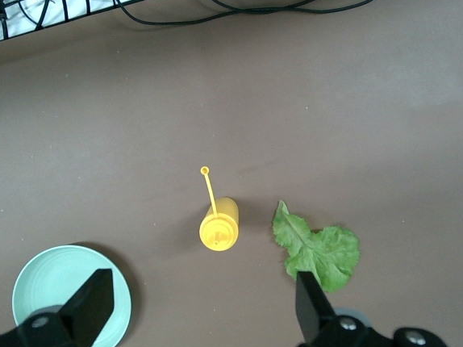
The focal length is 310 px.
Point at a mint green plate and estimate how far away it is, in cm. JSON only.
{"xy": [51, 278], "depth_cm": 52.8}
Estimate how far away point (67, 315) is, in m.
0.11
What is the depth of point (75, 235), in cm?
53.0
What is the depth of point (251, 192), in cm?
51.6
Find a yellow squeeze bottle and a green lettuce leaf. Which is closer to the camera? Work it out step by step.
Yellow squeeze bottle: at (219, 225), depth ≈ 36.8 cm
Green lettuce leaf: at (328, 253), depth ≈ 50.4 cm
Depths: 36.8 < 50.4
Answer: yellow squeeze bottle
